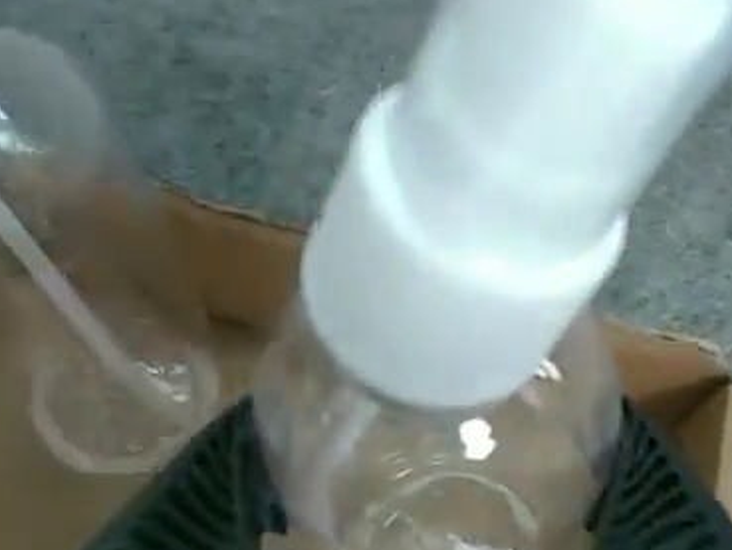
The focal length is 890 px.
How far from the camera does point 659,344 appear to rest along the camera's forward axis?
0.152 meters

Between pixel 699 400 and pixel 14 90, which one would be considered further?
pixel 699 400

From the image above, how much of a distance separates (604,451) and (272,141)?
0.441 ft

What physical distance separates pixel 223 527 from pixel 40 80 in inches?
2.37

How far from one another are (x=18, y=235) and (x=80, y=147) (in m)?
0.014

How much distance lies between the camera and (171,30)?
0.795ft

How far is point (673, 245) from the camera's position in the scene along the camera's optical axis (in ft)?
0.675

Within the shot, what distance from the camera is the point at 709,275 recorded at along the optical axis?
0.662 ft

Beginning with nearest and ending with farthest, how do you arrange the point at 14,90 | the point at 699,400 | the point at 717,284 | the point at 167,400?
the point at 14,90, the point at 699,400, the point at 167,400, the point at 717,284

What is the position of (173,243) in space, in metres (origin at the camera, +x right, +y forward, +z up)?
(-0.036, 0.173, 0.006)

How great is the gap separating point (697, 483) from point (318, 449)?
0.145 ft

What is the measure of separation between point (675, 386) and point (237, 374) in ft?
0.291

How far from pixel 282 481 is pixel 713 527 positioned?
5.0 centimetres

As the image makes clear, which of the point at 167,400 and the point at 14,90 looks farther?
the point at 167,400

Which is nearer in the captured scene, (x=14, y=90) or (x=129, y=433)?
(x=14, y=90)

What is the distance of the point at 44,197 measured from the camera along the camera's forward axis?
121 mm

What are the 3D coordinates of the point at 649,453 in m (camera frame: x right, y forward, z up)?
(0.035, 0.109, -0.022)

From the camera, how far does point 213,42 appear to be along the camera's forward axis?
240mm

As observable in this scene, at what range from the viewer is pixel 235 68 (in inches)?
9.29

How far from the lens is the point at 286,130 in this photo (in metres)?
0.226

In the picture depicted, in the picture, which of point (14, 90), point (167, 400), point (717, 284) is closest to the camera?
point (14, 90)

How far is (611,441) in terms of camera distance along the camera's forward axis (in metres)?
0.115

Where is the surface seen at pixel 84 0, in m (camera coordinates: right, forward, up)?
(-0.075, 0.248, 0.073)
